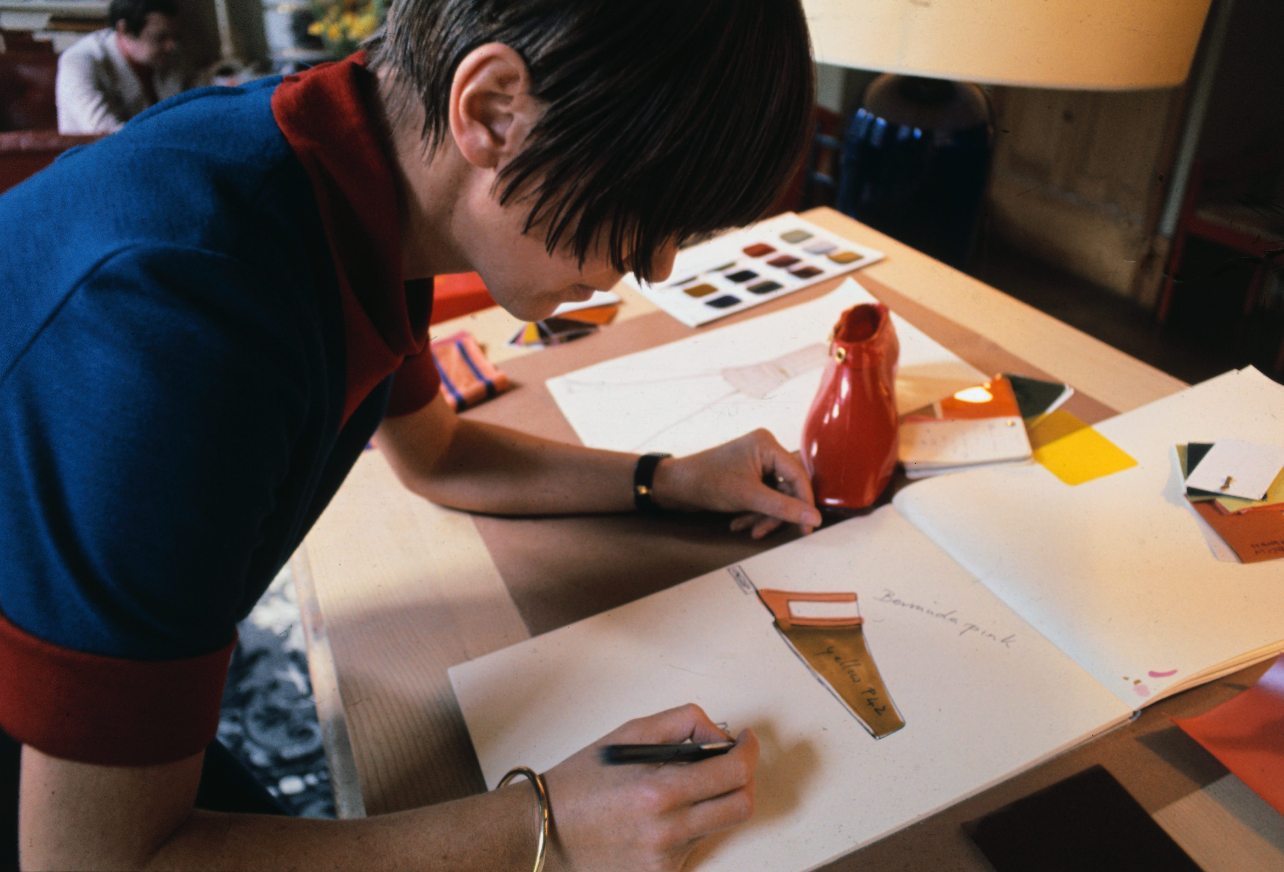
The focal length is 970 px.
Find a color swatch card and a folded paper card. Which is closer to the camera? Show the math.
Color swatch card: pixel (751, 268), depth ≈ 115.2 cm
Folded paper card: pixel (964, 432), depth ≈ 81.8 cm
Comparison: 81.8 < 115.2
Closer: folded paper card
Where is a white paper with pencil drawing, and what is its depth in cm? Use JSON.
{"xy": [737, 383], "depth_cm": 93.9}
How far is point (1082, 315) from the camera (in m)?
1.019
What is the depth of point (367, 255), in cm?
58.8
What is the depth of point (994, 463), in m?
0.783
